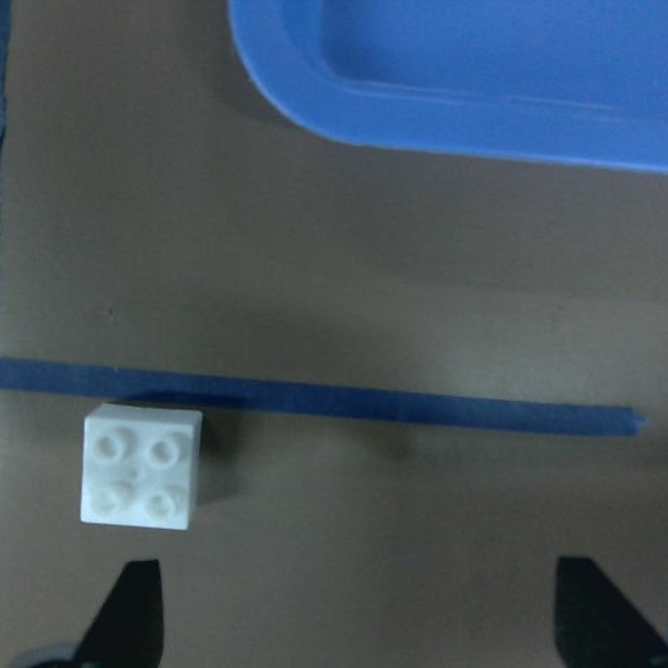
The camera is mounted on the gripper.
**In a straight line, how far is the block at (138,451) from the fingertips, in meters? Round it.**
0.07 metres

